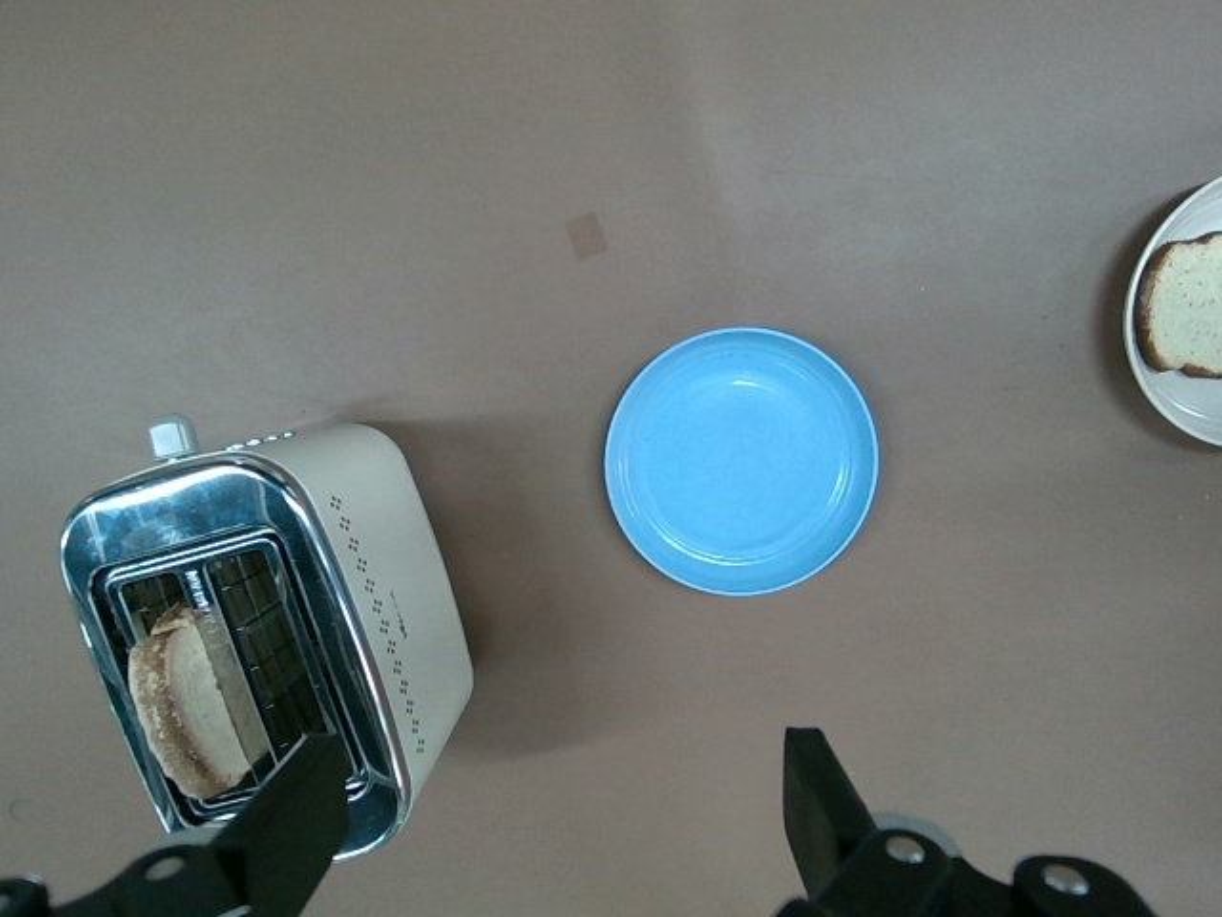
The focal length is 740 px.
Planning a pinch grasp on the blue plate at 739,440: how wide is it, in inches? Roughly 7.9 in.
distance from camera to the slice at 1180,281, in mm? Approximately 517 mm.
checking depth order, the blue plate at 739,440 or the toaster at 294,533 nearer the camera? Pretty sure it's the toaster.
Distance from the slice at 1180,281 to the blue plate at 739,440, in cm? About 32.7 cm.
